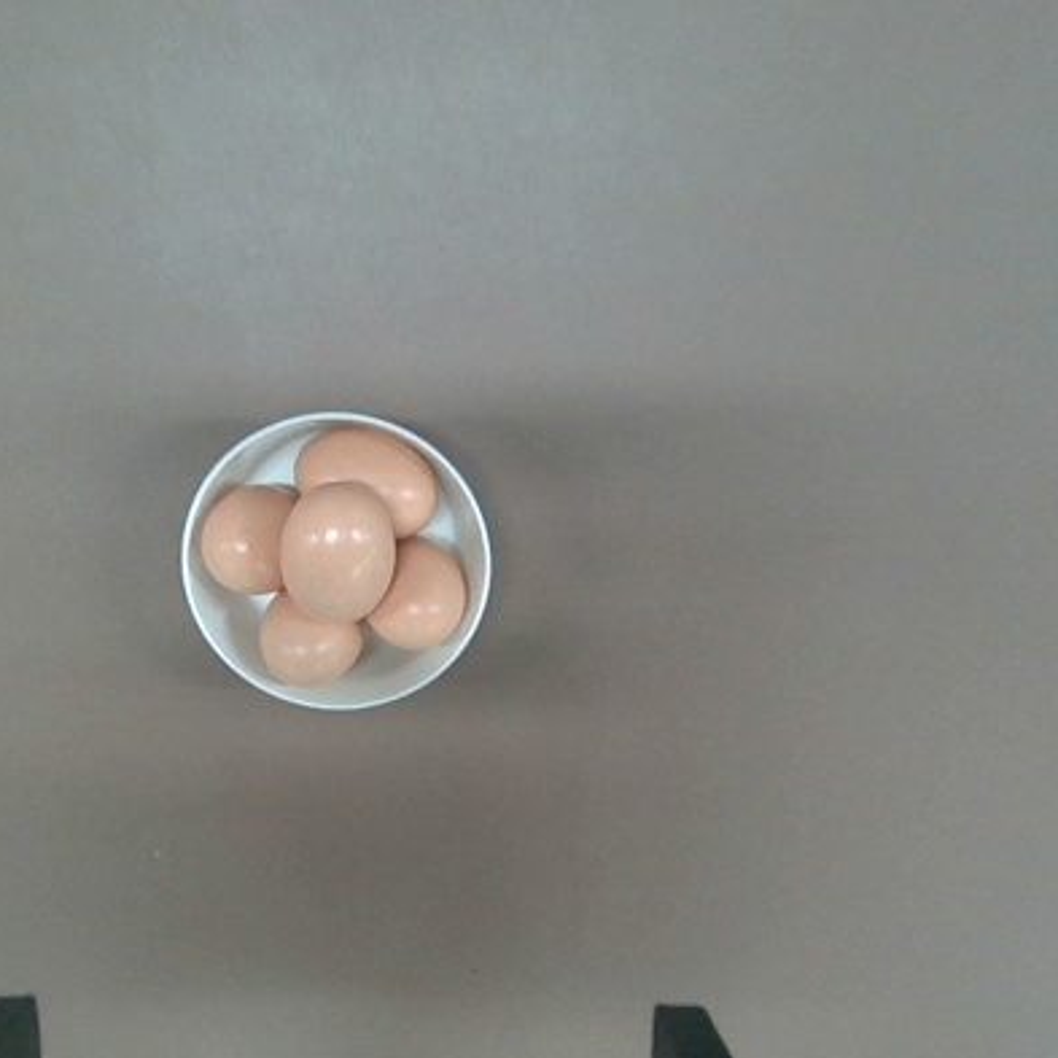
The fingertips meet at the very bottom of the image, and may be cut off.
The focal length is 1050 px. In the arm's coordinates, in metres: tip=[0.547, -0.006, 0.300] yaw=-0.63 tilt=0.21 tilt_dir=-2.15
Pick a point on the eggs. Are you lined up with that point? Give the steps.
Eggs: pixel (337, 550)
Spot straight below the gripper: (380, 604)
Error right in the picture ~ -0.014 m
Error up in the picture ~ 0.023 m
Picture right, in the arm's axes = (cos(yaw), sin(yaw)) = (cos(-0.63), sin(-0.63)) = (0.808, -0.589)
Picture up, in the arm's axes = (-sin(yaw), cos(yaw)) = (0.589, 0.808)
Move = error right * picture right + error up * picture up = -0.014 * (0.808, -0.589) + 0.023 * (0.589, 0.808) = (0.002, 0.027) m
New position = tip + move = (0.547, -0.006) + (0.002, 0.027) = (0.549, 0.021) m
Distance to move = sqrt(0.002**2 + 0.027**2) = 0.027 m
Lined up (within 0.02 m)? 0.027 >= 0.02, so no
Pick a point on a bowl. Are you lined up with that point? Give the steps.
Bowl: pixel (459, 636)
Spot straight below the gripper: (380, 604)
Error right in the picture ~ 0.031 m
Error up in the picture ~ -0.020 m
Picture right, in the arm's axes = (cos(yaw), sin(yaw)) = (cos(-0.63), sin(-0.63)) = (0.808, -0.589)
Picture up, in the arm's axes = (-sin(yaw), cos(yaw)) = (0.589, 0.808)
Move = error right * picture right + error up * picture up = 0.031 * (0.808, -0.589) + (-0.020) * (0.589, 0.808) = (0.013, -0.034) m
New position = tip + move = (0.547, -0.006) + (0.013, -0.034) = (0.560, -0.040) m
Distance to move = sqrt(0.013**2 + (-0.034)**2) = 0.036 m
Lined up (within 0.02 m)? 0.036 >= 0.02, so no
